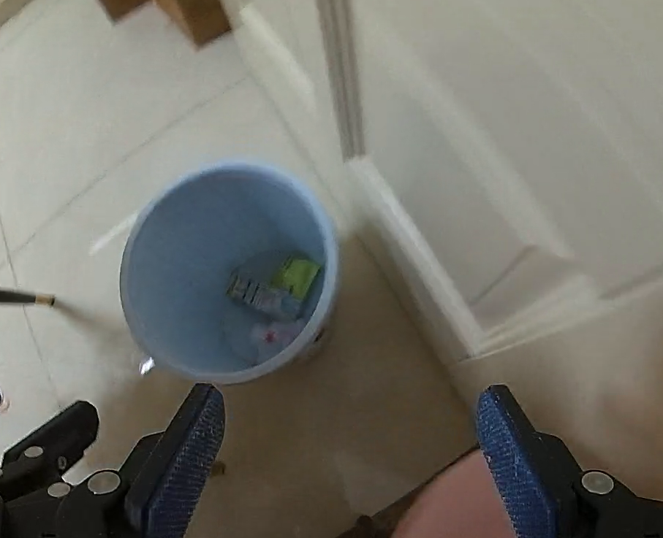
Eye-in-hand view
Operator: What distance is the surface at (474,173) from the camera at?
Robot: 22.3 cm
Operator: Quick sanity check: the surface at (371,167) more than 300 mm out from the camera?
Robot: yep
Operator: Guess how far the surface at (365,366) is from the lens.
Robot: 66.2 cm
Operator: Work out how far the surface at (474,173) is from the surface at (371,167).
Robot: 22.4 cm
